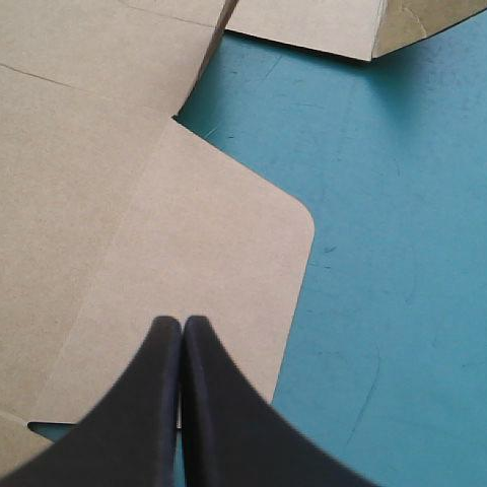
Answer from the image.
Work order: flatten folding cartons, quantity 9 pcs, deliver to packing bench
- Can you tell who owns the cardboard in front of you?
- No, I can't tell from the photo who owns it.
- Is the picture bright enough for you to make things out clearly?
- Yes, the scene is evenly and brightly lit, so things are easy to make out.
- Which direction, left or right, aligns the end effector with the box at (4, 203)?
- Left
- Looking down the gripper's axis, how far ahead of the tips is the box at (4, 203)? Answer in cm.
- 15.9 centimetres
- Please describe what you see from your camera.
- I see pieces of plain brown cardboard with fold lines and flaps, lying on a scuffed blue-green surface. The dark tips of my gripper reach in from the bottom edge of the view.
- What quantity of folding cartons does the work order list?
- 9 pcs
